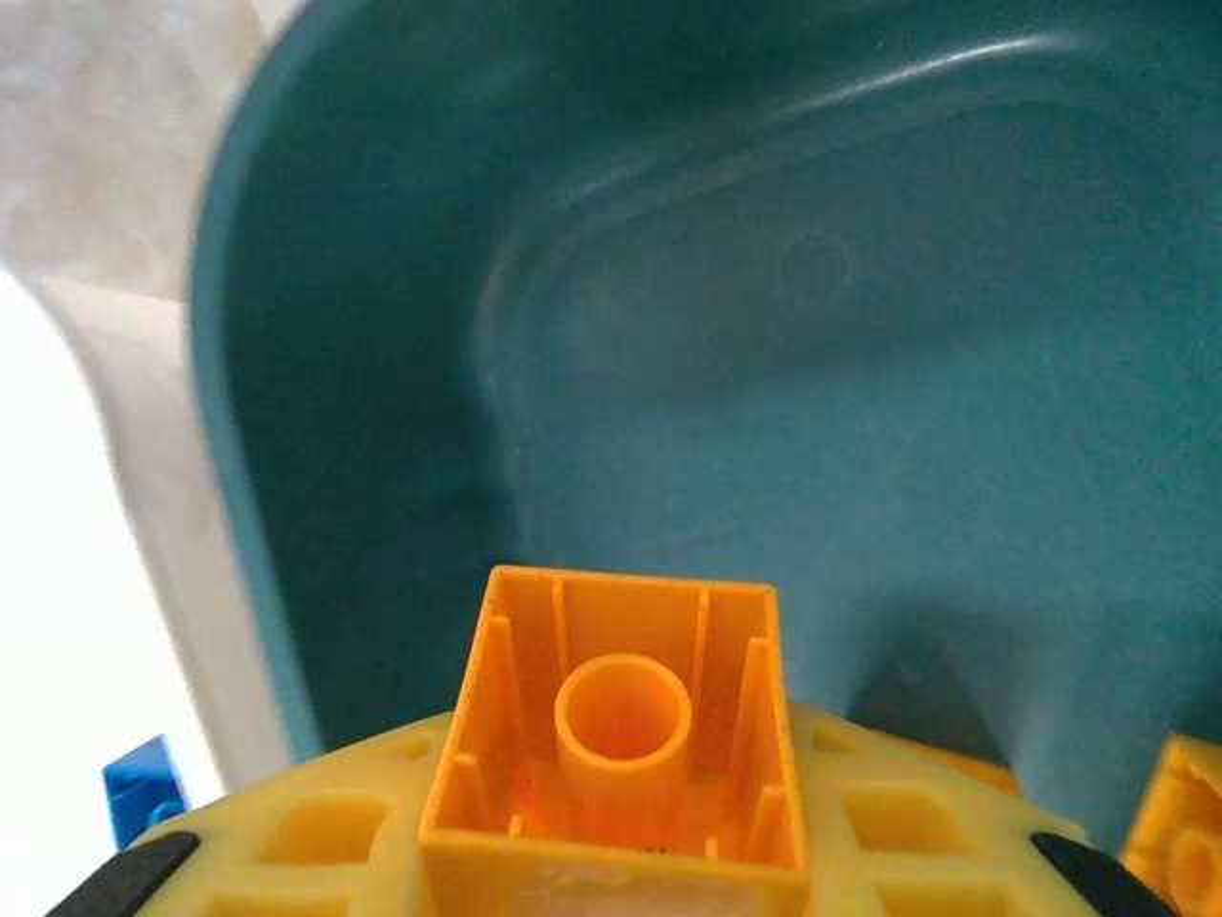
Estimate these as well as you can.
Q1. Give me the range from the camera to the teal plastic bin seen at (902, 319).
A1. 13.5 cm.

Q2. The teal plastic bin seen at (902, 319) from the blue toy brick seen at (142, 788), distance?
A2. 19.3 cm.

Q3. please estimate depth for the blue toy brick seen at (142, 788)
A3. 17.1 cm.

